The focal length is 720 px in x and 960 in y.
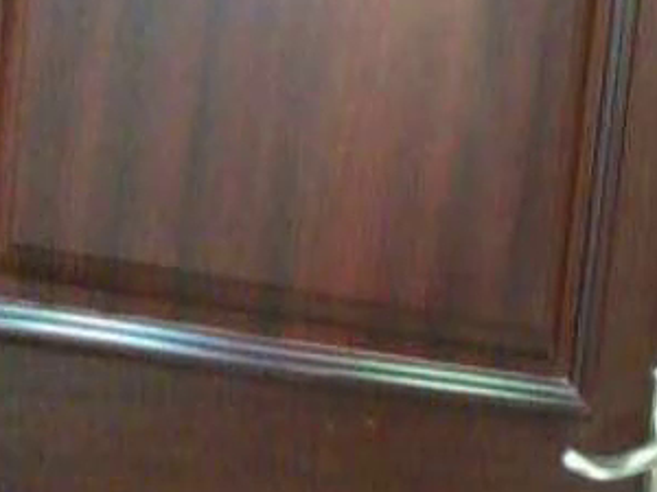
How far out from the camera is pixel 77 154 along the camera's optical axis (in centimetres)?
49.9

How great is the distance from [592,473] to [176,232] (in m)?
0.302

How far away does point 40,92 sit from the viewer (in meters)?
0.498

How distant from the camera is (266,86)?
0.499 metres

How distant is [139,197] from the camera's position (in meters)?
0.499

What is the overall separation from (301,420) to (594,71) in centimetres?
28.1

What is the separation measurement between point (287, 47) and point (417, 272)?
143 mm

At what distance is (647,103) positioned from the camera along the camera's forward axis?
0.497 m

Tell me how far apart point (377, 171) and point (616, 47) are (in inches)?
7.40

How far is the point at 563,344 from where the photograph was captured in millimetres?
499

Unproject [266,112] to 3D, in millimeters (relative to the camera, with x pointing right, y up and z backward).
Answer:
(-38, 67, -499)

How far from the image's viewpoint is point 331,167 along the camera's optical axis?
0.499 metres

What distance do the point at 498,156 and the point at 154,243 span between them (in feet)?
0.776

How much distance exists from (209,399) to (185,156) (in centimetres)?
12.1

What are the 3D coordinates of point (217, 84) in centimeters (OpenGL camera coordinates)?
(-6.9, 8.0, -49.9)

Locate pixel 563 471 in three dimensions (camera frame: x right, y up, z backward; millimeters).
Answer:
(172, -124, -495)

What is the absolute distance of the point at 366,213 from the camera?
0.499 metres

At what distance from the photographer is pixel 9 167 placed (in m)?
0.498
